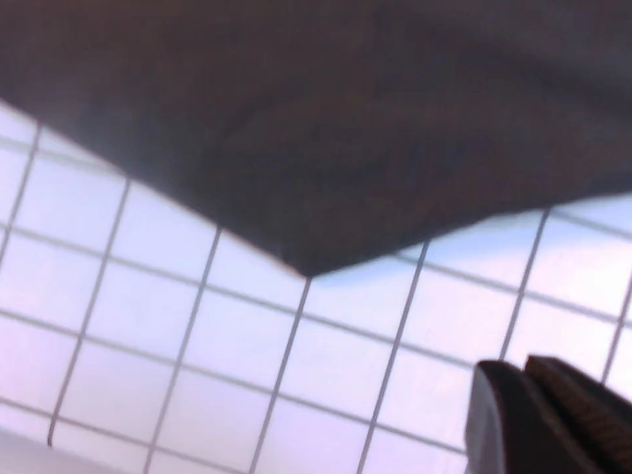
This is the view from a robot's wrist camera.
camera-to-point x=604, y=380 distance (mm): 285
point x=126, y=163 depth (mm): 293
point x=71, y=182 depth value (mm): 292
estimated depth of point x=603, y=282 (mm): 288
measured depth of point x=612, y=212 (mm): 290
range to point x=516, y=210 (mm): 289
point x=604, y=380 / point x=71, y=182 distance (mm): 273
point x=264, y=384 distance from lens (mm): 287
